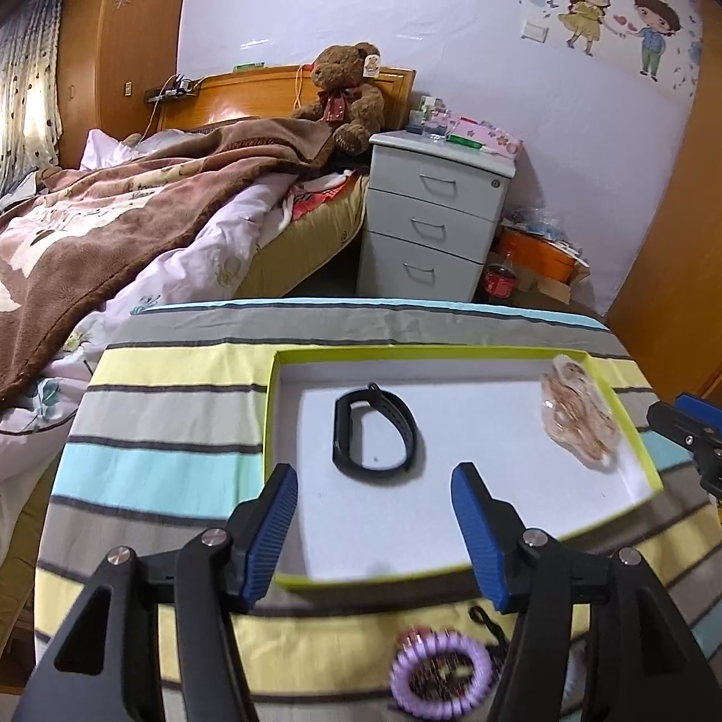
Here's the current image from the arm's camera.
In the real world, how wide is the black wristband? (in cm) roughly 5.3 cm
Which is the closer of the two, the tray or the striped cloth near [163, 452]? the striped cloth
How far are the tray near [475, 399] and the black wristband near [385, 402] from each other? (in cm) roughly 7.9 cm
